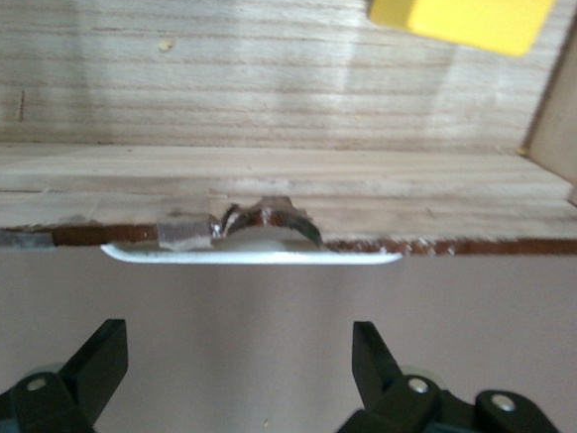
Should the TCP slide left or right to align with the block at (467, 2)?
right

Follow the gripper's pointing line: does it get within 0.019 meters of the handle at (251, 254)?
no

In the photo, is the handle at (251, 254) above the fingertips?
yes

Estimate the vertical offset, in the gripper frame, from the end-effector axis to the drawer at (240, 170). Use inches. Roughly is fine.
up: 3 inches

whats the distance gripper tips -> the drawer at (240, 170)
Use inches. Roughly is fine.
3 inches

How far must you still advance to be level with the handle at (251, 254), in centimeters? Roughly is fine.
2 centimeters

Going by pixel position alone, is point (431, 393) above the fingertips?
no

